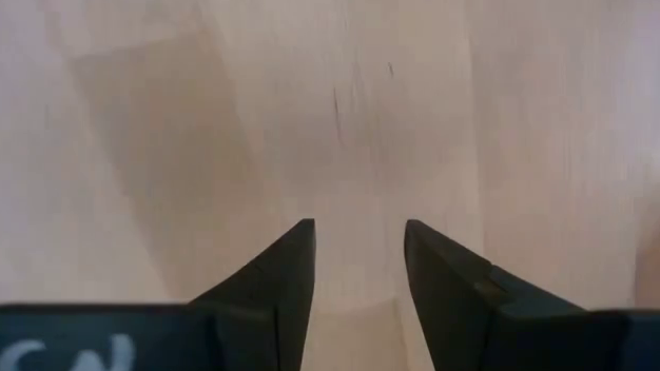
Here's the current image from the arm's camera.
which one is more distant the point at (205, 113) or the point at (441, 164) -> the point at (441, 164)
Kindly provide the distance between the point at (254, 43) and the point at (481, 261). Write numbers in words. -> ten centimetres
If I'm looking through this camera, how far away is the point at (254, 43)? Write numbers in words. -> eleven centimetres
How much further from the camera does the point at (389, 354) appear to be than the point at (30, 223)? Write numbers in words. -> five centimetres
How much distance lies between the point at (389, 354) and the point at (441, 164), point to point? Write numbers in words. -> nine centimetres
The point at (466, 51) vs the point at (481, 261): is the first one nearer the camera? (Y/N) -> N
Not the pixel distance, the real one: how far is the point at (30, 223) from the point at (466, 51)? Write numbers in words. -> seventeen centimetres
